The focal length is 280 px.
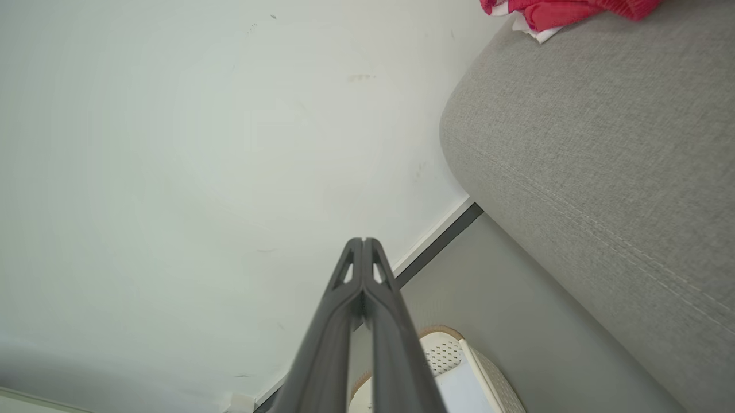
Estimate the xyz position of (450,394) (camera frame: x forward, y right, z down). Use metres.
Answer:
(0.479, 0.145, 0.289)

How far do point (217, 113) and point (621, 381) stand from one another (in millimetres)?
759

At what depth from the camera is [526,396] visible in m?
0.442

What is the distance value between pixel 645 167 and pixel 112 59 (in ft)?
2.241

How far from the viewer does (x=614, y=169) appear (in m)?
0.175

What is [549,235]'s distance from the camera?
0.231 meters

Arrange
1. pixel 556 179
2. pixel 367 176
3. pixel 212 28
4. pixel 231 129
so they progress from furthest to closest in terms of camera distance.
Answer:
pixel 367 176 > pixel 231 129 > pixel 212 28 > pixel 556 179

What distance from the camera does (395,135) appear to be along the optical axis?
1.877 ft

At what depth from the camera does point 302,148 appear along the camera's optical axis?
0.557m

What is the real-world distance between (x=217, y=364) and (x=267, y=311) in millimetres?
288

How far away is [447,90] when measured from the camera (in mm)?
540

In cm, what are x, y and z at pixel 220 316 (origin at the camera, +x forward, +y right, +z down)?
(75.8, -40.1, 24.2)

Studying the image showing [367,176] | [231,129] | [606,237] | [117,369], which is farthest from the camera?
[117,369]

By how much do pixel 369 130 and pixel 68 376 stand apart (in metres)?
1.148

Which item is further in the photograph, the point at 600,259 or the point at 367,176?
the point at 367,176

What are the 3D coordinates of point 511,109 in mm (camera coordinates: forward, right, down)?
(275, 144, -119)

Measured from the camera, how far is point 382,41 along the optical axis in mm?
480

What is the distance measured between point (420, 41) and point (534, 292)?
0.503 meters

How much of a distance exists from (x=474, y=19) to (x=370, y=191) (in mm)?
370

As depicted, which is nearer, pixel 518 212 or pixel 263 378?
pixel 518 212

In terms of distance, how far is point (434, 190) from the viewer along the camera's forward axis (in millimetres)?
654

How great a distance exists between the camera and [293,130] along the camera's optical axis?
537 mm

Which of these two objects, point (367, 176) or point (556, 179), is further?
point (367, 176)
